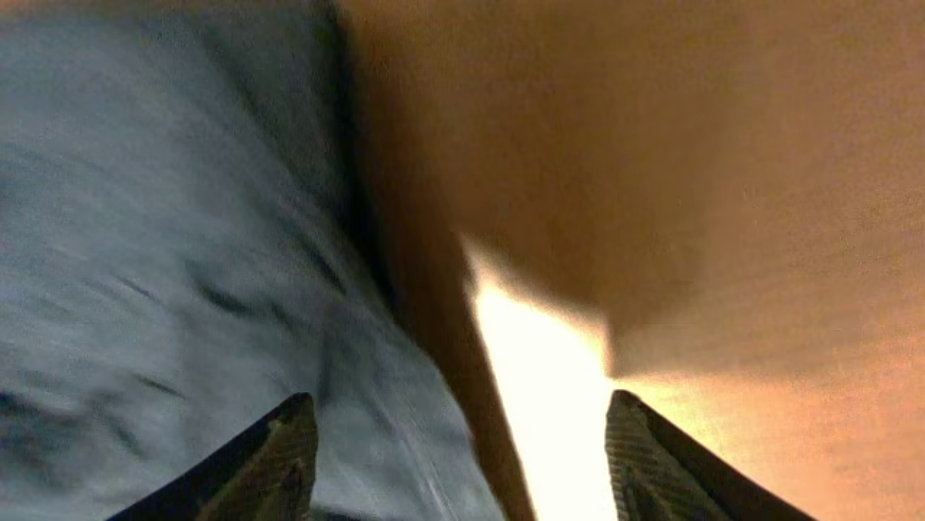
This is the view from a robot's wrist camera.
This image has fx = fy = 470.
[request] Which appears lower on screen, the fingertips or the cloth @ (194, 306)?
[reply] The fingertips
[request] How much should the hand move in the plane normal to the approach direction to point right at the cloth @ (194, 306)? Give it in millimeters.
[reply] Left: 64 millimeters, then up: 14 millimeters
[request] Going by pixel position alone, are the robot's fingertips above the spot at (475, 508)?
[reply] Yes
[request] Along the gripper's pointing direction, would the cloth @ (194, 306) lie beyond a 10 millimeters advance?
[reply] Yes
